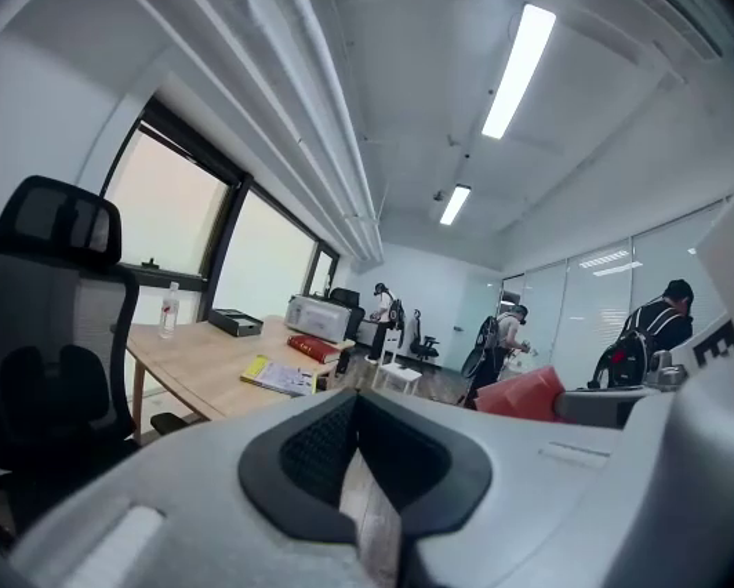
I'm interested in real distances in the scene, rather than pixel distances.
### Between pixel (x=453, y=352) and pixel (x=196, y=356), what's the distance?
Roughly 4.78 m.

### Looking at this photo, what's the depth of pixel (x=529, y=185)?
Roughly 2.58 m.

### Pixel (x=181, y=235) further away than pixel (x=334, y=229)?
No.

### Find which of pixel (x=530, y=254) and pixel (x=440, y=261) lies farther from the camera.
Pixel (x=440, y=261).

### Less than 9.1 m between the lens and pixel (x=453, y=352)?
Yes.

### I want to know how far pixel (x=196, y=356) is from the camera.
Roughly 0.62 m.

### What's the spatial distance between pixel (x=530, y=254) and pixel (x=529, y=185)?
Roughly 1.35 m.

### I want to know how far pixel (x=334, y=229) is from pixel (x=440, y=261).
Roughly 3.03 m.

